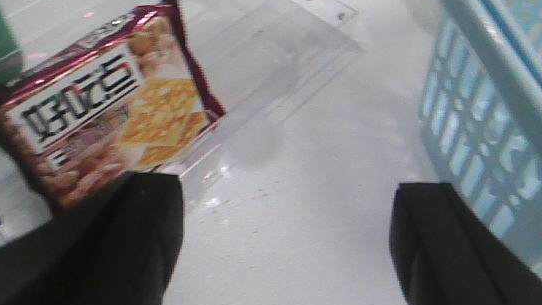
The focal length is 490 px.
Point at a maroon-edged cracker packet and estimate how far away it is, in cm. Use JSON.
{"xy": [121, 102], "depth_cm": 33.6}
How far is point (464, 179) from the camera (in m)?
0.361
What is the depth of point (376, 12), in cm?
53.4
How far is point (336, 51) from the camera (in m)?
0.496
